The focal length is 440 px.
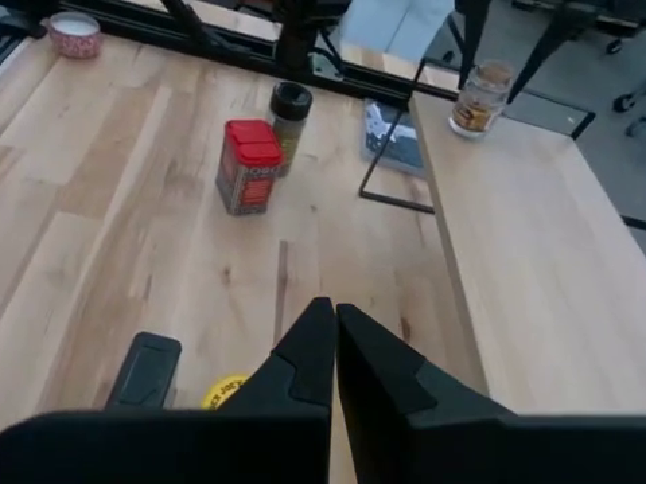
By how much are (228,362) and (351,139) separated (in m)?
0.386

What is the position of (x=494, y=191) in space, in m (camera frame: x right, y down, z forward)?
(0.148, -0.044, 0.387)

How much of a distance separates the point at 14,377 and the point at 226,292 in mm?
180

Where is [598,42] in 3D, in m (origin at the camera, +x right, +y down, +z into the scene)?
(2.400, -1.749, 3.966)

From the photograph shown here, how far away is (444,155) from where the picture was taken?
402mm

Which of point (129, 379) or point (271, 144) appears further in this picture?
point (271, 144)

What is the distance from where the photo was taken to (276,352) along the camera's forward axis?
0.075 meters

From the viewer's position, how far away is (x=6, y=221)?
14.99 inches

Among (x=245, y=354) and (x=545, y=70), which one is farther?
(x=545, y=70)

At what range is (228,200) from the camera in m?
0.465

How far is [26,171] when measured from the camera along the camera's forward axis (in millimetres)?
423

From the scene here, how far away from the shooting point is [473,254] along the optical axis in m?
0.325

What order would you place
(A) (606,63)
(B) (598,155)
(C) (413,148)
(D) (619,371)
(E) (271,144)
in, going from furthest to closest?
(A) (606,63) → (B) (598,155) → (C) (413,148) → (E) (271,144) → (D) (619,371)

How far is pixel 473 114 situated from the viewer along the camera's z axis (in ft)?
1.323

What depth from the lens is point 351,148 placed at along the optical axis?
24.40 inches

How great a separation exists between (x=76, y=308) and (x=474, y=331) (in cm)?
31.1

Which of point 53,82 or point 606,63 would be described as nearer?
point 53,82

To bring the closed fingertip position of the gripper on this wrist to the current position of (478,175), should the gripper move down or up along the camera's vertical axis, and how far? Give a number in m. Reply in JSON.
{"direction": "up", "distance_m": 0.078}

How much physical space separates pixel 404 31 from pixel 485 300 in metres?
1.806

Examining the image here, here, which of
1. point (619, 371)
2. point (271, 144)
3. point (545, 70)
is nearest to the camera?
point (619, 371)

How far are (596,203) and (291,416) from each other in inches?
18.75

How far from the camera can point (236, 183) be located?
43.8 centimetres

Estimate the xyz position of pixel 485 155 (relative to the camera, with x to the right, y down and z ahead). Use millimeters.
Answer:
(153, -82, 424)

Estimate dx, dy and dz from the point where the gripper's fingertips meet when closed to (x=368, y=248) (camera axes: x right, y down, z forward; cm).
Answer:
(4.8, -1.2, 39.6)

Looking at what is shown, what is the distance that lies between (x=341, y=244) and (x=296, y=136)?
13.1 centimetres

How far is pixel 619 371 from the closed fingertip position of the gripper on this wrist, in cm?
27.5

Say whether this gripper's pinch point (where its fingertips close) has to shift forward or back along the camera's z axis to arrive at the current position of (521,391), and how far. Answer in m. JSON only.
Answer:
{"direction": "forward", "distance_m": 0.151}
